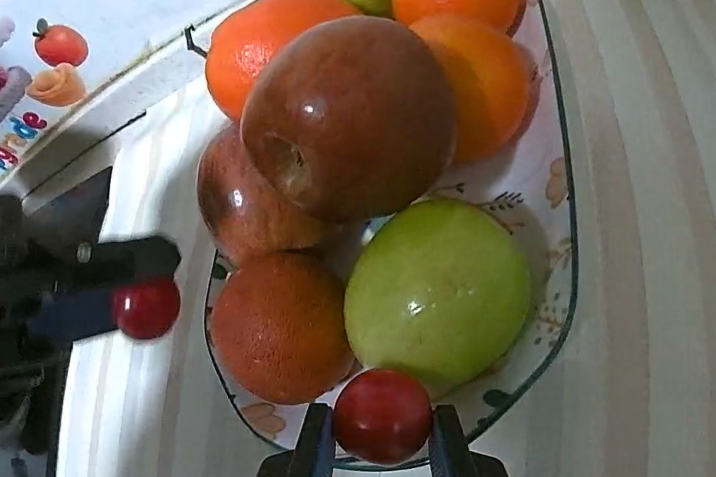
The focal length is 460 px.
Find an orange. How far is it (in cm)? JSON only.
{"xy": [280, 338], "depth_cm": 14.5}
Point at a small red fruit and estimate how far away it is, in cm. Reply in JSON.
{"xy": [383, 419], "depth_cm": 11.1}
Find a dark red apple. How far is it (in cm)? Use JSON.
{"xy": [350, 117], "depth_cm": 11.1}
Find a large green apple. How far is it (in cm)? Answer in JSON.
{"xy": [438, 291], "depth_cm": 12.3}
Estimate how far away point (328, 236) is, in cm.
16.5
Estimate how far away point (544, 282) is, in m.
0.14
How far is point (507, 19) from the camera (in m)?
0.17
